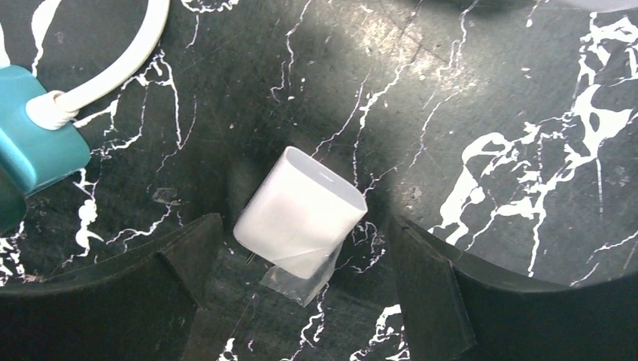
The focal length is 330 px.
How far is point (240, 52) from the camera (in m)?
0.13
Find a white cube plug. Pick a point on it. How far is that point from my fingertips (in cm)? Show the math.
Where the fingertips would meet: at (302, 222), depth ≈ 14.9 cm
White cube plug: at (301, 211), depth ≈ 13.2 cm
Forward = object depth - fingertip depth = 13.2 - 14.9 = -1.7 cm
Right of the fingertips ≈ 0.0 cm
Down from the fingertips ≈ -0.6 cm
Distance = sqrt(forward^2 + right^2 + down^2) = sqrt((-1.7)^2 + 0.0^2 + (-0.6)^2) = 1.8 cm
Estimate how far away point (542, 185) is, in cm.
15.7
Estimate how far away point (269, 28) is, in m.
0.13
